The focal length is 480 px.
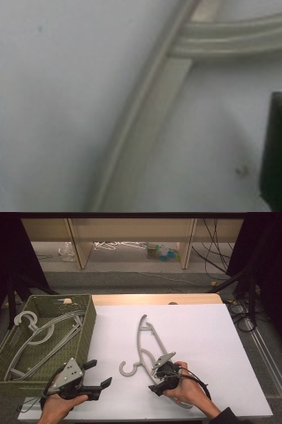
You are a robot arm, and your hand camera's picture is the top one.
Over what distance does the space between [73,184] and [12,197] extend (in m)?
0.015

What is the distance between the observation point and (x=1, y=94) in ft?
0.384

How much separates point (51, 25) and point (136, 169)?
4.3cm

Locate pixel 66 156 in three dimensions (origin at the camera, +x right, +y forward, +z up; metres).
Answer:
(-0.018, 0.115, -0.012)

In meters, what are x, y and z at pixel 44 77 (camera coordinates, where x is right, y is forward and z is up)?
(-0.025, 0.119, 0.007)

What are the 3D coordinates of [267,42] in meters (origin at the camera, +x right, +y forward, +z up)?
(0.030, 0.120, 0.016)

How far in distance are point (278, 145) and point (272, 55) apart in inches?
1.39

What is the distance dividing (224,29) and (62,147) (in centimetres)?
5.0

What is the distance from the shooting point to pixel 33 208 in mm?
112

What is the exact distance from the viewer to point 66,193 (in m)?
0.113

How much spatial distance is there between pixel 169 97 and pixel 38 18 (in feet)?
0.130

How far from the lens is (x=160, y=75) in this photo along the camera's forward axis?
0.391ft

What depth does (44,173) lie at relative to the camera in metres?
0.114

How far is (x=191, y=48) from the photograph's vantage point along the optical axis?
12.0 cm

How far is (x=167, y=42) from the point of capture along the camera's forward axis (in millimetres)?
119

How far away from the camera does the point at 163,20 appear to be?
123 mm

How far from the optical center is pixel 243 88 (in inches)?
4.74

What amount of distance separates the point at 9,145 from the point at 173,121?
1.60 inches
